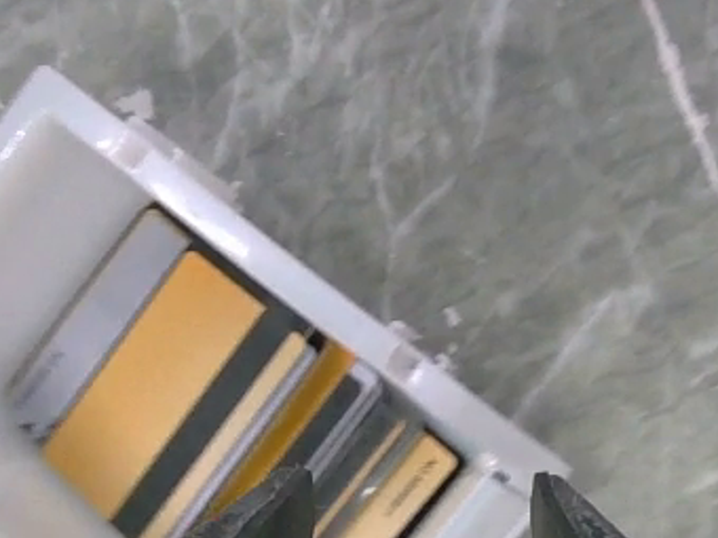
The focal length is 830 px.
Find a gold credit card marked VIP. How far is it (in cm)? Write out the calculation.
Location: (195, 321)
Edges: (74, 486), (228, 277)
Size in the image = √((228 - 74)² + (486 - 277)²) = 260 px
Real size ≈ 8.5 cm
Distance from the camera = focal length · real size / size in the image = 830 · 8.5 / 260 = 27.1 cm
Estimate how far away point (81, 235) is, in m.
0.259
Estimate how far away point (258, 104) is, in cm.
29.1
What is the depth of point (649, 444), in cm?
28.3
